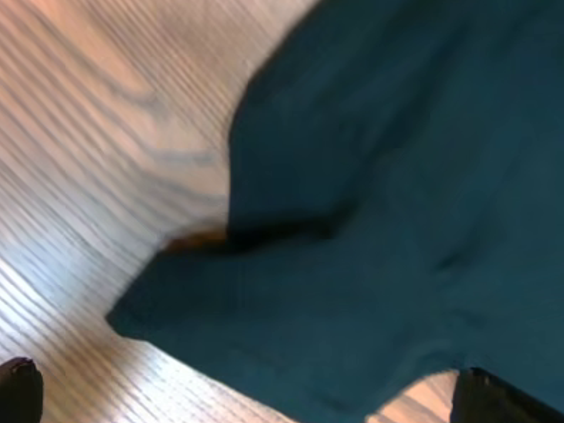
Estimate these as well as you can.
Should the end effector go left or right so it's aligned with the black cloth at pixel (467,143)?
right
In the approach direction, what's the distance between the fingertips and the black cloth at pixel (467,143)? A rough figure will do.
Approximately 15 centimetres.
